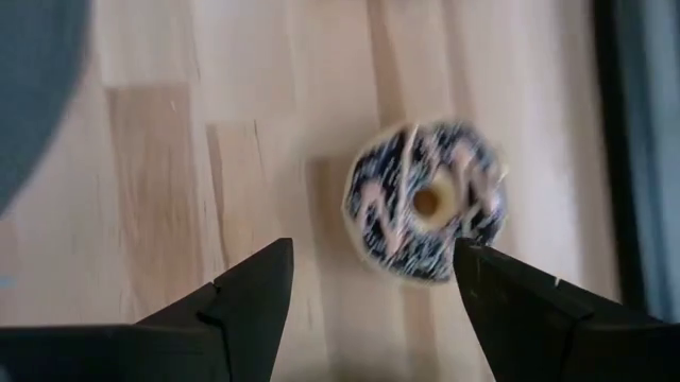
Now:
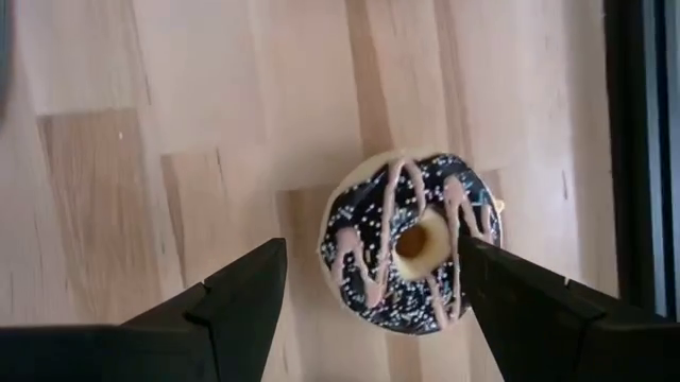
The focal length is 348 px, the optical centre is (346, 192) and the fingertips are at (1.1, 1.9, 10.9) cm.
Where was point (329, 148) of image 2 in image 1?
[351, 121]
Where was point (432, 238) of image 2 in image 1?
[443, 197]
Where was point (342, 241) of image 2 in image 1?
[365, 192]
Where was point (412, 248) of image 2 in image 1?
[426, 208]
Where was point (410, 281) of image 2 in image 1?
[424, 233]
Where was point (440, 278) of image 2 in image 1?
[450, 232]
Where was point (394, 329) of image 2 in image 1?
[409, 278]
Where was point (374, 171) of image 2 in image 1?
[393, 134]
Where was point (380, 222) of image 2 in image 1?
[399, 177]
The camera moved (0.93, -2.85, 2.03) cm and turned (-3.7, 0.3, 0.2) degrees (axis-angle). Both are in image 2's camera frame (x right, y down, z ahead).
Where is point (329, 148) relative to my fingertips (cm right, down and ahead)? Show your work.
Match in image 1: (351, 121)
Lens distortion: small
With the camera's turn undone = (351, 121) rotated by (3.7, -0.3, -0.2) degrees = (349, 97)
Parallax in y = 97 - 148 = -51 px
Pixels from centre = 97 - 192 = -95 px
Depth = (focal length * move down - pixels from centre * move ahead) / parallax = (348 * (-2.85) - (-95) * 2.03) / (-51) = (-991.8 - (-192.85)) / (-51) = -798.95 / (-51) = 15.7 cm
Right of the camera = (x - centre x) * depth / focal length = (329 - 346) * 15.7 / 348 = -0.8 cm
Down from the camera = (y - centre y) * depth / focal length = (148 - 192) * 15.7 / 348 = -2.0 cm
Offset = (right, down, depth) - fingertips = (-0.8, -2.0, 15.7) - (1.1, 1.9, 10.9) = (-1.9, -3.9, 4.8) cm
Between the fingers? no
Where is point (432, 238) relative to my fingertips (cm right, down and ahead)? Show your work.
Match in image 1: (443, 197)
Lens distortion: small
With the camera's turn undone = (443, 197) rotated by (3.7, -0.3, -0.2) degrees = (441, 174)
Parallax in y = 174 - 238 = -64 px
Pixels from centre = 174 - 192 = -18 px
Depth = (focal length * move down - pixels from centre * move ahead) / parallax = (348 * (-2.85) - (-18) * 2.03) / (-64) = (-991.8 - (-36.54)) / (-64) = -955.26 / (-64) = 14.9 cm
Right of the camera = (x - centre x) * depth / focal length = (432 - 346) * 14.9 / 348 = 3.7 cm
Down from the camera = (y - centre y) * depth / focal length = (238 - 192) * 14.9 / 348 = 2.0 cm
Offset = (right, down, depth) - fingertips = (3.7, 2.0, 14.9) - (1.1, 1.9, 10.9) = (2.6, 0.1, 4.0) cm
Between the fingers? no
